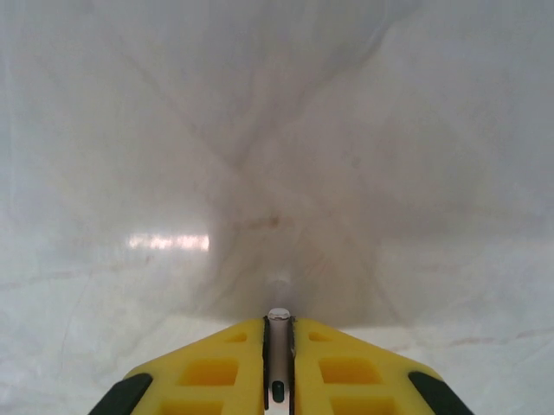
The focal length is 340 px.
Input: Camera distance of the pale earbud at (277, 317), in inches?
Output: 3.7 in
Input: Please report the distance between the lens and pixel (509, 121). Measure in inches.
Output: 2.7 in
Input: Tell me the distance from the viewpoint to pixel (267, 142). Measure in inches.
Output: 2.9 in
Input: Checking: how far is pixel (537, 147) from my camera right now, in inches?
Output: 2.8 in
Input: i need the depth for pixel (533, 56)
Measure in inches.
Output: 2.5 in
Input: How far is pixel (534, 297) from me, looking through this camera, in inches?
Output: 3.5 in
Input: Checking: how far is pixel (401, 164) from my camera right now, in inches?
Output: 2.9 in
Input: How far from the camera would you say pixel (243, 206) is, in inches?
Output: 3.2 in
